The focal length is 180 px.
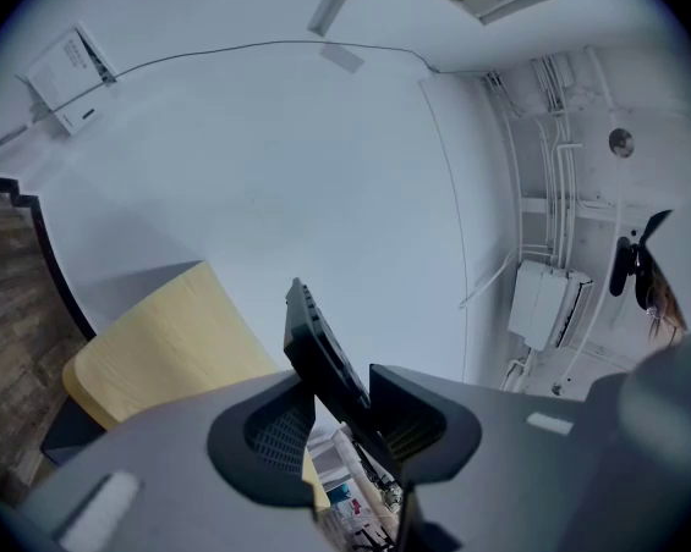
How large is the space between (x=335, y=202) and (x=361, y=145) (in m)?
0.11

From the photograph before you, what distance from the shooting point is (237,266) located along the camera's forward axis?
18.8cm

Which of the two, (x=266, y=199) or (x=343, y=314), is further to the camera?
(x=343, y=314)

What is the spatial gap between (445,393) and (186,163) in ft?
0.94

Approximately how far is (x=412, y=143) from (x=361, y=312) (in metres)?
0.32

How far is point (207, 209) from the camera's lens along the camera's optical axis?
6.52 inches

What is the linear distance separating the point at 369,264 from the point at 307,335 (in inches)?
8.26

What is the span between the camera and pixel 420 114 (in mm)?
294

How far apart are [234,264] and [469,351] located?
2.014 feet

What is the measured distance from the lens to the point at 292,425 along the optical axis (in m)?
0.08

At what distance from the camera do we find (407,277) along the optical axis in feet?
1.03

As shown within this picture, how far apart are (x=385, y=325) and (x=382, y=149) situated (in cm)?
29.6

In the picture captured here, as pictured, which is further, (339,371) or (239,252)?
(239,252)

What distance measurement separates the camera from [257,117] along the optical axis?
173 mm

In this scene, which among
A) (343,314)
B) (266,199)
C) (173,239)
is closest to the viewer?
(173,239)

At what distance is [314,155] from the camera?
21.8 centimetres

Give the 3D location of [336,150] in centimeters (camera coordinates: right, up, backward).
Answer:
(-1.1, 17.7, -23.1)

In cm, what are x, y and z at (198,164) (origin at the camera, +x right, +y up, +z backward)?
(-16.0, 12.4, -15.2)

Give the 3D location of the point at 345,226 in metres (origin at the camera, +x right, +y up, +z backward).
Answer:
(0.000, 0.069, -0.252)

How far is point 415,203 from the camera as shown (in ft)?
0.99

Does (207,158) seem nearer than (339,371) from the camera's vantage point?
No

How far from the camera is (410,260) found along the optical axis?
31.3 cm

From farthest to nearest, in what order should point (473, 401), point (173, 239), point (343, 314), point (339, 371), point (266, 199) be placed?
1. point (343, 314)
2. point (266, 199)
3. point (173, 239)
4. point (339, 371)
5. point (473, 401)
